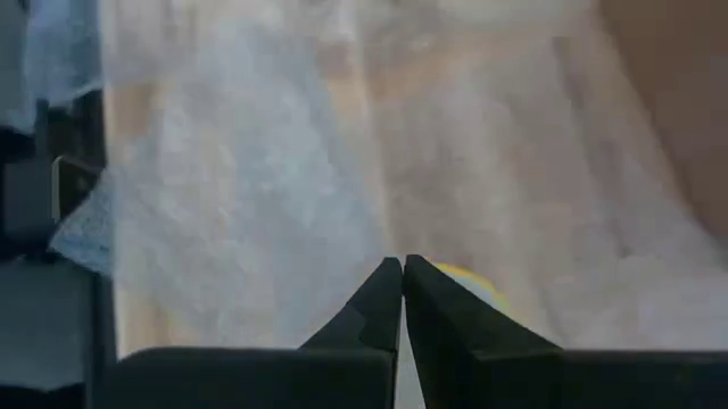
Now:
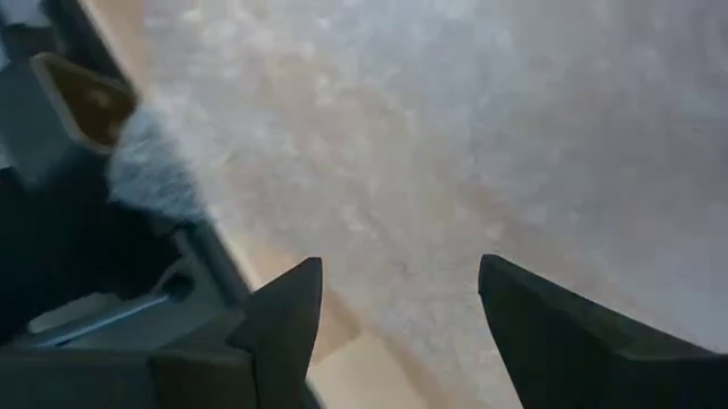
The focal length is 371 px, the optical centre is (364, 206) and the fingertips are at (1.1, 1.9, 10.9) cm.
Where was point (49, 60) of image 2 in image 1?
[62, 159]
